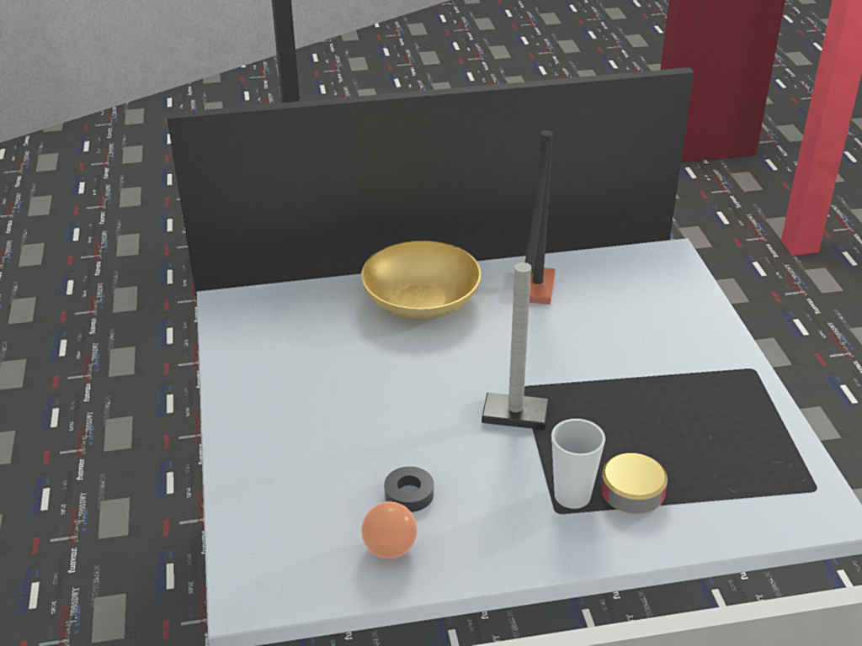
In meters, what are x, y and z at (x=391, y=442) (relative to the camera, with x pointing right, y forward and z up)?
(-0.056, 1.616, -0.168)

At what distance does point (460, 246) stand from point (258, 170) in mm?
392

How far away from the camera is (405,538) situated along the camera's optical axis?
55.55 inches

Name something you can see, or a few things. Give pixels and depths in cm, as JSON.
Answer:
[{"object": "can", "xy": [634, 483], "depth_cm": 150.0}, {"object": "ball", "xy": [389, 530], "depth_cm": 140.4}]

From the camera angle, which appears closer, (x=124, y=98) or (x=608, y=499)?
(x=608, y=499)

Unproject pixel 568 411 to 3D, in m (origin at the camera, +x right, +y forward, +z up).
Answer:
(0.199, 1.663, -0.128)

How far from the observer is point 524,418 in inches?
64.16

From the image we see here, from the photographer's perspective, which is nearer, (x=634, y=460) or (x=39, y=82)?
(x=634, y=460)

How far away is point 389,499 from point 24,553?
1.067 metres

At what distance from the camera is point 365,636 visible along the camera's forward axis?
6.849 feet

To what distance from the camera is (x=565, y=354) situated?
1768 mm

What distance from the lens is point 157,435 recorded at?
2514 mm

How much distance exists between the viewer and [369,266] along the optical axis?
1882 mm

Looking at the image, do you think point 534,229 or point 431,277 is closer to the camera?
point 534,229

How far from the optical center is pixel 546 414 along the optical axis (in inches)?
64.53

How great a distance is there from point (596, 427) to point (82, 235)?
2070 millimetres

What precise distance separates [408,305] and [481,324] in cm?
12.6

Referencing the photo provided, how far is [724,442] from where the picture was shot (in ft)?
5.279
